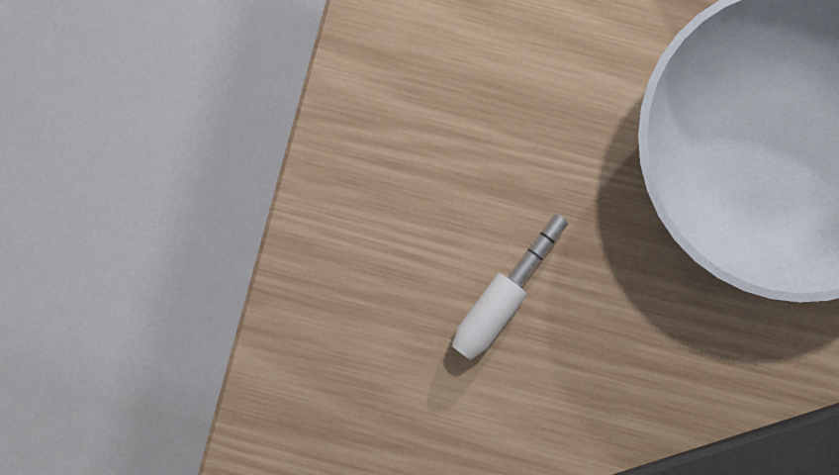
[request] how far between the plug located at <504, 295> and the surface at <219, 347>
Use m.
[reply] 0.845 m
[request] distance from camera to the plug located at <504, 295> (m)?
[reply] 0.344 m
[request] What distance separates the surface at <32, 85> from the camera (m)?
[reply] 1.158 m
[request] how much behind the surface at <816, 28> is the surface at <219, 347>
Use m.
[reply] 0.794 m
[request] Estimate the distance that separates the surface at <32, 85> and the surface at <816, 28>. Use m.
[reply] 1.018 m
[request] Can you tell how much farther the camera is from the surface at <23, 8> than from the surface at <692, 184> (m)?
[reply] 0.811 m
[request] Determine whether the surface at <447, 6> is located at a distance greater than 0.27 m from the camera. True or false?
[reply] true
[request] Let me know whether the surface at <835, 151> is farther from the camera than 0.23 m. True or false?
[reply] true
